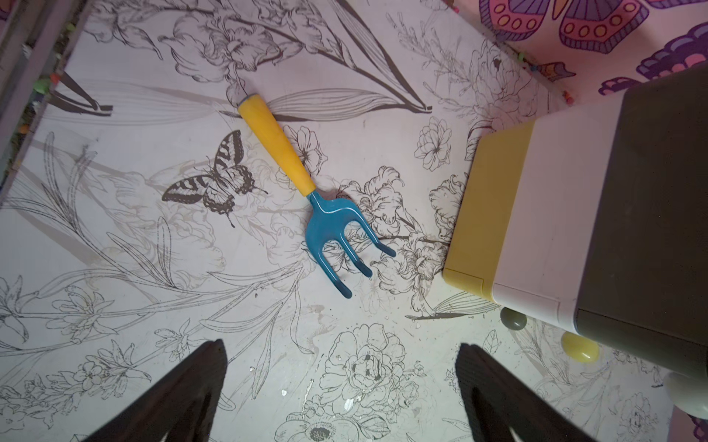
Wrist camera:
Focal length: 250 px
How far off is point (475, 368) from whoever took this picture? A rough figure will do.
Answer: 0.09 m.
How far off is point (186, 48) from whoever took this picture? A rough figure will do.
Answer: 0.23 m.
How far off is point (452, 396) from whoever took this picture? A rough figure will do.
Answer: 0.34 m.
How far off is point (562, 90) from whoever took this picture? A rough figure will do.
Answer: 0.41 m.
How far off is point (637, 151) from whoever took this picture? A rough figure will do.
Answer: 0.20 m.
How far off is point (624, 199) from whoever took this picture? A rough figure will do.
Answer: 0.20 m.
